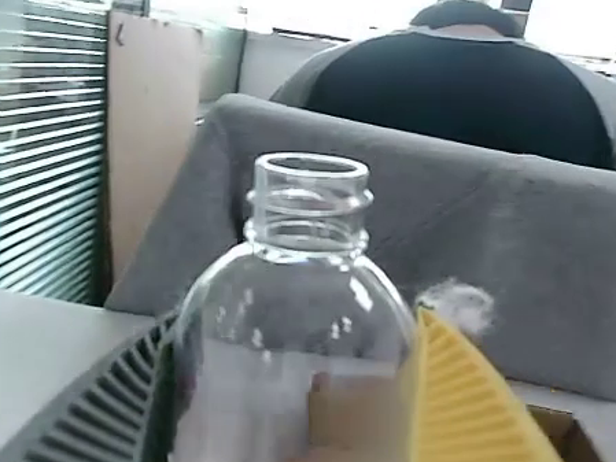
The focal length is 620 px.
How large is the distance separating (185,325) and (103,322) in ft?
1.316

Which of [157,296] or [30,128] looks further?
[30,128]

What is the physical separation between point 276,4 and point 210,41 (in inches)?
25.42

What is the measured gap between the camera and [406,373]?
110 millimetres

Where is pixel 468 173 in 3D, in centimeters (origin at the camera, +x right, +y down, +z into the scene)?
(9.9, -3.6, 38.9)

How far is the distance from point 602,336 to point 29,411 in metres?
0.394

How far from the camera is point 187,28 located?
4.336 feet

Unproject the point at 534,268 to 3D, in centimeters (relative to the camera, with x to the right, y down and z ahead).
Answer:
(16.1, 2.6, 45.6)

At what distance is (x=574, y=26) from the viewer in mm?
2033

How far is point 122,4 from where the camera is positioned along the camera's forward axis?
1064 millimetres

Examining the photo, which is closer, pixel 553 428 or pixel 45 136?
pixel 553 428

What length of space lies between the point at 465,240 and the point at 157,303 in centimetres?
24.3

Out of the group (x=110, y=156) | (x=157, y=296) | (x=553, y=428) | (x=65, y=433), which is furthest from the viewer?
(x=110, y=156)

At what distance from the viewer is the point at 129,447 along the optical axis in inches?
3.33

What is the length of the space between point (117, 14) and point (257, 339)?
1060mm

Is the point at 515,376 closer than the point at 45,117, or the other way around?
the point at 515,376

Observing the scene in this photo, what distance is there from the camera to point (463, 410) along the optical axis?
0.094 meters

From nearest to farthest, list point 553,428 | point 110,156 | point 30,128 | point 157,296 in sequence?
1. point 553,428
2. point 157,296
3. point 30,128
4. point 110,156

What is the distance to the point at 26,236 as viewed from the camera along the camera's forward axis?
3.133 ft

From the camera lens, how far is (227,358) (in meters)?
0.105

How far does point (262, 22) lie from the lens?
6.575 feet

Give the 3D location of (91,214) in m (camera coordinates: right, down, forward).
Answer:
(-0.398, -0.030, 1.114)

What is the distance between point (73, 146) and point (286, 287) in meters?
1.003
